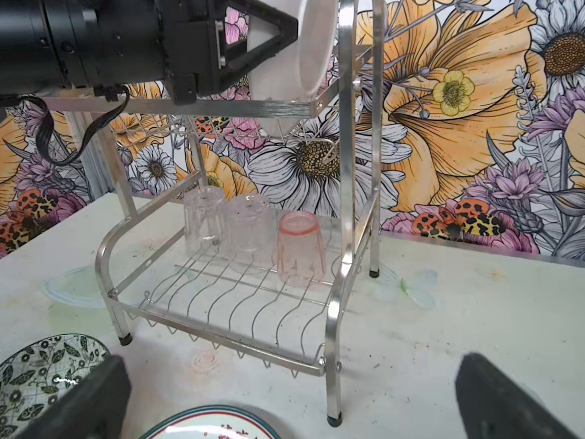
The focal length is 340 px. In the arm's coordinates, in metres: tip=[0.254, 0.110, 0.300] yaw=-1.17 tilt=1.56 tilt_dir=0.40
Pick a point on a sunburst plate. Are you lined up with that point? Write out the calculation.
Sunburst plate: at (208, 436)
Going straight down, the gripper lands: below the image
Offset right in the image: about -0.105 m
Offset up in the image: about 0.137 m
Image right, in the arm's axes = (cos(yaw), sin(yaw)) = (cos(-1.17), sin(-1.17)) = (0.390, -0.921)
Image up, in the arm's axes = (-sin(yaw), cos(yaw)) = (0.921, 0.390)
Move = offset right * image right + offset up * image up = -0.105 * (0.390, -0.921) + 0.137 * (0.921, 0.390) = (0.085, 0.150) m
Goal = tip + move = (0.254, 0.110) + (0.085, 0.150) = (0.339, 0.260) m
Length of the move = sqrt(0.085^2 + 0.150^2) = 0.172 m
Lined up (within 0.02 m)? 0.172 >= 0.02, so no
